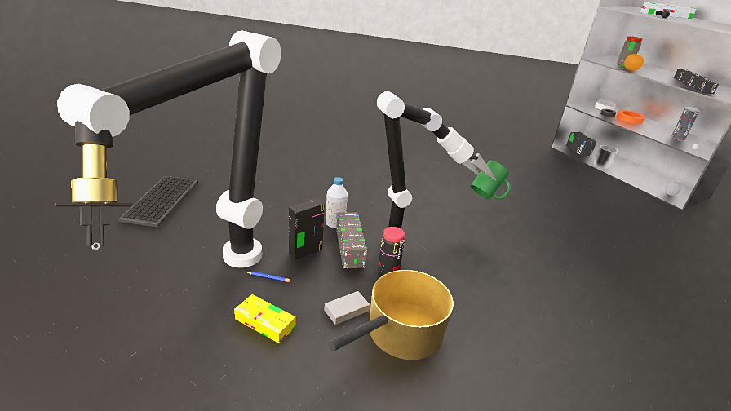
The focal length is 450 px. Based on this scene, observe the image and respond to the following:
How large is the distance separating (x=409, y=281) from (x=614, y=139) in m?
1.659

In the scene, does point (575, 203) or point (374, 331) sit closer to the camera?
point (374, 331)

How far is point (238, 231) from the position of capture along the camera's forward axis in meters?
1.269

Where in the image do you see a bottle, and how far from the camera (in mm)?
[335,202], 1478 mm

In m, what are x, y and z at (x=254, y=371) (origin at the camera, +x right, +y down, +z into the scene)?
(-0.250, 0.376, 1.021)

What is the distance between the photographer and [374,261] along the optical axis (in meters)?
1.397

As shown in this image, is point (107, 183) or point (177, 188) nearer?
point (107, 183)

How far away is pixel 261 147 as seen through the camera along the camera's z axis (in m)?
2.010

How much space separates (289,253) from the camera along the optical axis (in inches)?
54.53

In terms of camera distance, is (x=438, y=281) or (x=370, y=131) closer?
(x=438, y=281)

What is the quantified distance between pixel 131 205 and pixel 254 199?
36.5cm

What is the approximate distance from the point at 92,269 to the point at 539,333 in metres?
1.232

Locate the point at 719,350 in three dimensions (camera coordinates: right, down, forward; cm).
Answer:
(94.7, 38.8, 120.9)

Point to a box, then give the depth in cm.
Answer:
(351, 240), 135.6 cm

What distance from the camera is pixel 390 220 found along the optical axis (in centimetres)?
141.7

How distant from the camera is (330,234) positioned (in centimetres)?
149.5

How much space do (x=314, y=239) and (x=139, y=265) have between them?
502 mm

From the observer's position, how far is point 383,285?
3.881ft

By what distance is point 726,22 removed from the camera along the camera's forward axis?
1806mm
